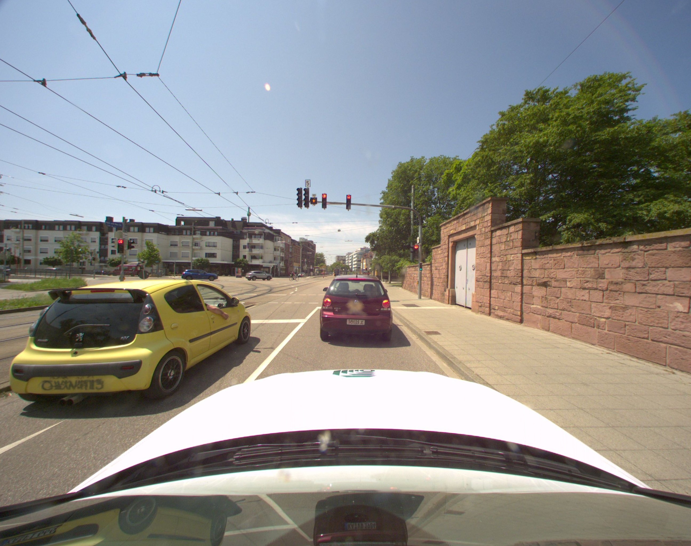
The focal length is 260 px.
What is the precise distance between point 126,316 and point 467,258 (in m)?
10.8

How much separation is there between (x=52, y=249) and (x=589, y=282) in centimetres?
9554

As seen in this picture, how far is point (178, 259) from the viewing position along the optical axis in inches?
2562

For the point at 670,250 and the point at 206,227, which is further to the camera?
the point at 206,227

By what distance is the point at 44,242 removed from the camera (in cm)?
6224

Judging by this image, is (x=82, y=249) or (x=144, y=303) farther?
(x=82, y=249)

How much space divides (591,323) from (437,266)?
8929 mm

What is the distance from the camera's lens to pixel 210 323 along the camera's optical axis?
4.17 metres

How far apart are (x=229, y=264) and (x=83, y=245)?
32.2 m

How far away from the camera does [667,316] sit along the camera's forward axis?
376 centimetres

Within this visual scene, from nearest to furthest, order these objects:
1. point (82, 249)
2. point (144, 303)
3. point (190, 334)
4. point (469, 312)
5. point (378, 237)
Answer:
point (144, 303)
point (190, 334)
point (469, 312)
point (378, 237)
point (82, 249)

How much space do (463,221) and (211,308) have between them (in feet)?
31.9

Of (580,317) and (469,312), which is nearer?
(580,317)

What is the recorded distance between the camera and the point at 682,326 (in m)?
3.58

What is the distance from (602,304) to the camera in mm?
4739

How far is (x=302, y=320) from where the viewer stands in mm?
8028

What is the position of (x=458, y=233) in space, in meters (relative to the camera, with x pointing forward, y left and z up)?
(11.21, -4.69, 1.64)

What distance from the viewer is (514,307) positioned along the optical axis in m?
7.20

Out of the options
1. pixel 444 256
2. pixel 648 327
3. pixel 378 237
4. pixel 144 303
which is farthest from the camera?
pixel 378 237

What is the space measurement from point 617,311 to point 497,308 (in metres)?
3.61

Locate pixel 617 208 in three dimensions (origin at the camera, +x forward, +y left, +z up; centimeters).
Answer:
(1115, -1154, 268)

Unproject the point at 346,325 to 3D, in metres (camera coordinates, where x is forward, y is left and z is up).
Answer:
(5.40, 0.08, -1.11)

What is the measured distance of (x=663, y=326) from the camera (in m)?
3.81
